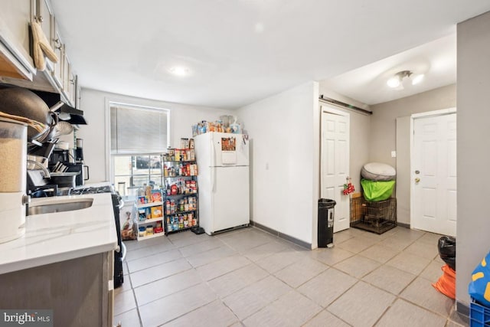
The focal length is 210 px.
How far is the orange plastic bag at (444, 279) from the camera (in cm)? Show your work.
Opposite edges: (446, 264), (446, 296)
Actual span ~ 29.8 cm
Apparent span = 296 - 264 = 32 px
Distance = focal length * actual span / apparent span = 210 * 29.8 / 32 = 195.6 cm
